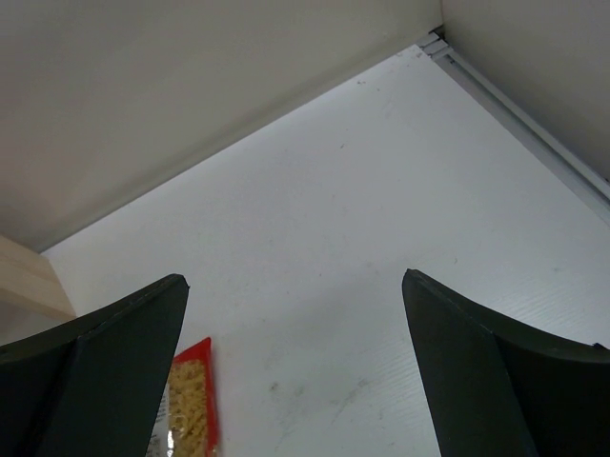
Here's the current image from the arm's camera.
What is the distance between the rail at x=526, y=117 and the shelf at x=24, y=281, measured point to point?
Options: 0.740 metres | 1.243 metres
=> 0.740 metres
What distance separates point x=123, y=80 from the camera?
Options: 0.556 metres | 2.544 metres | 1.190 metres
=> 0.556 metres
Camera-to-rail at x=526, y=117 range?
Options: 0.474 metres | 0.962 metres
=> 0.474 metres
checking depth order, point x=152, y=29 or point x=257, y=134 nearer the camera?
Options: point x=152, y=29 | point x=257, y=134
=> point x=152, y=29
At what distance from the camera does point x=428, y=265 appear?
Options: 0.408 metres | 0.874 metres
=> 0.408 metres
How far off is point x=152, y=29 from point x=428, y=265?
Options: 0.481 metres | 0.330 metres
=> 0.481 metres
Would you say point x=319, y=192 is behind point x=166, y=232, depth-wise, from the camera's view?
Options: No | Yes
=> No
